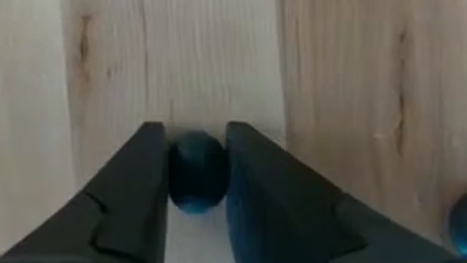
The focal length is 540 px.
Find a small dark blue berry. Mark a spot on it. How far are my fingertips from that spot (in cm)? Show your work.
Where the fingertips would meet: pixel (205, 153), depth ≈ 11.0 cm
Small dark blue berry: pixel (198, 168), depth ≈ 9.9 cm
Forward = object depth - fingertip depth = 9.9 - 11.0 = -1.1 cm
Right of the fingertips ≈ -0.2 cm
Down from the fingertips ≈ 0.1 cm
Total distance = √(forward² + right² + down²) = √((-1.1)² + (-0.2)² + 0.1²) = 1.1 cm
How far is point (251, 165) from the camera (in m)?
0.086
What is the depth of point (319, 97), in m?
0.104
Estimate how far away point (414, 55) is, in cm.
10.4
